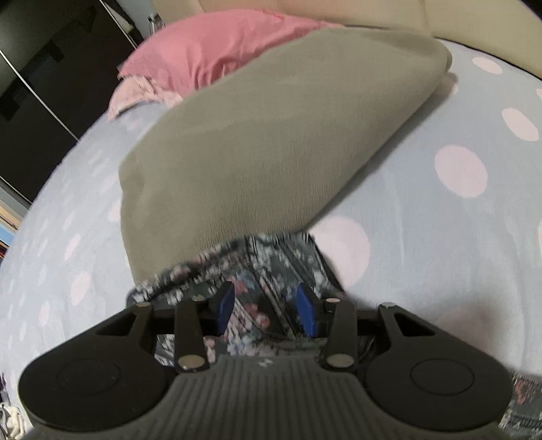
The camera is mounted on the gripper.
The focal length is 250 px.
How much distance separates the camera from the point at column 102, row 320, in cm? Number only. 29.7
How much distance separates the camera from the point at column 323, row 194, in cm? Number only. 23.5
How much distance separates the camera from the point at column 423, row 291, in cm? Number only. 17.7
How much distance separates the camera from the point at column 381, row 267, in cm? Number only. 20.4
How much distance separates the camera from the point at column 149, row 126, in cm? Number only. 59.3
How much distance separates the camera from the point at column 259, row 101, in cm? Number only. 27.5
